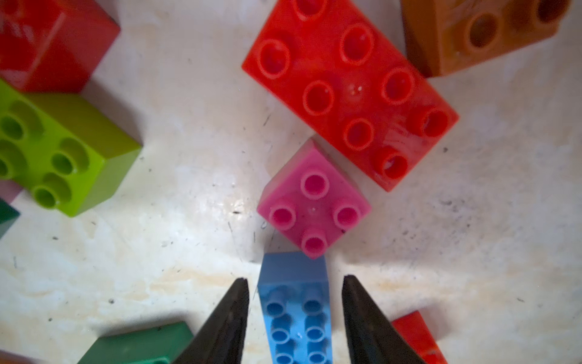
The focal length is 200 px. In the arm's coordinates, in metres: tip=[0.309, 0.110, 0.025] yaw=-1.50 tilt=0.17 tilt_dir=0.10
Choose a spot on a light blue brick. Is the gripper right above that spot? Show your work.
Light blue brick: at (294, 312)
Going straight down, the gripper lands at: (293, 295)
Offset right in the image ≈ 0.001 m
Offset up in the image ≈ -0.003 m
Image right, in the arm's axes = (cos(yaw), sin(yaw)) = (cos(-1.50), sin(-1.50)) = (0.071, -0.997)
Image up, in the arm's axes = (-sin(yaw), cos(yaw)) = (0.997, 0.071)
Move = offset right × image right + offset up × image up = 0.001 × (0.071, -0.997) + (-0.003) × (0.997, 0.071) = (-0.003, -0.001) m
Goal = tip + move = (0.309, 0.110) + (-0.003, -0.001) = (0.306, 0.109) m
Length of the move = √((-0.003)² + (-0.001)²) = 0.003 m
Lined up (within 0.02 m)? 0.003 < 0.02, so yes
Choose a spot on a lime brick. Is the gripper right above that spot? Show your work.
Lime brick: at (59, 151)
Going straight down, the gripper lands at: (293, 295)
Offset right in the image ≈ -0.077 m
Offset up in the image ≈ 0.064 m
Image right, in the arm's axes = (cos(yaw), sin(yaw)) = (cos(-1.50), sin(-1.50)) = (0.071, -0.997)
Image up, in the arm's axes = (-sin(yaw), cos(yaw)) = (0.997, 0.071)
Move = offset right × image right + offset up × image up = -0.077 × (0.071, -0.997) + 0.064 × (0.997, 0.071) = (0.058, 0.081) m
Goal = tip + move = (0.309, 0.110) + (0.058, 0.081) = (0.367, 0.191) m
Length of the move = √(0.058² + 0.081²) = 0.100 m
Lined up (within 0.02 m)? 0.100 ≥ 0.02, so no
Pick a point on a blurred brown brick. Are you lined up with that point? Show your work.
Blurred brown brick: at (478, 34)
Going straight down, the gripper lands at: (293, 295)
Offset right in the image ≈ 0.052 m
Offset up in the image ≈ 0.096 m
Image right, in the arm's axes = (cos(yaw), sin(yaw)) = (cos(-1.50), sin(-1.50)) = (0.071, -0.997)
Image up, in the arm's axes = (-sin(yaw), cos(yaw)) = (0.997, 0.071)
Move = offset right × image right + offset up × image up = 0.052 × (0.071, -0.997) + 0.096 × (0.997, 0.071) = (0.099, -0.045) m
Goal = tip + move = (0.309, 0.110) + (0.099, -0.045) = (0.408, 0.065) m
Length of the move = √(0.099² + (-0.045)²) = 0.109 m
Lined up (within 0.02 m)? 0.109 ≥ 0.02, so no
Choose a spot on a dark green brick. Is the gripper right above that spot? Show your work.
Dark green brick: at (138, 346)
Going straight down, the gripper lands at: (293, 295)
Offset right in the image ≈ -0.089 m
Offset up in the image ≈ -0.045 m
Image right, in the arm's axes = (cos(yaw), sin(yaw)) = (cos(-1.50), sin(-1.50)) = (0.071, -0.997)
Image up, in the arm's axes = (-sin(yaw), cos(yaw)) = (0.997, 0.071)
Move = offset right × image right + offset up × image up = -0.089 × (0.071, -0.997) + (-0.045) × (0.997, 0.071) = (-0.051, 0.086) m
Goal = tip + move = (0.309, 0.110) + (-0.051, 0.086) = (0.258, 0.196) m
Length of the move = √((-0.051)² + 0.086²) = 0.100 m
Lined up (within 0.02 m)? 0.100 ≥ 0.02, so no
